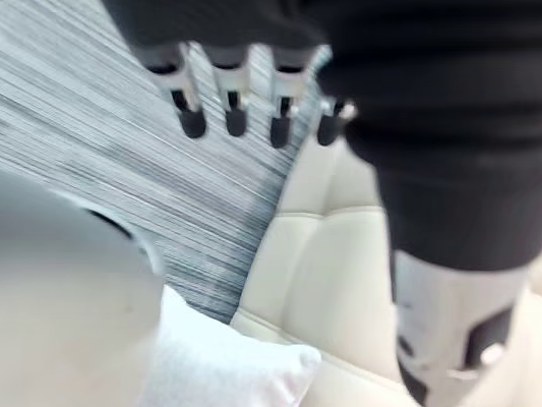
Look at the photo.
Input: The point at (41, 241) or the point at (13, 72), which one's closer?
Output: The point at (41, 241).
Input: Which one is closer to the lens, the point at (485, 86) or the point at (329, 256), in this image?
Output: The point at (485, 86).
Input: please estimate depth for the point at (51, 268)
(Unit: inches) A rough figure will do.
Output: 5in.
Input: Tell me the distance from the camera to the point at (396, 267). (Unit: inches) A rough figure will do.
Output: 3in.
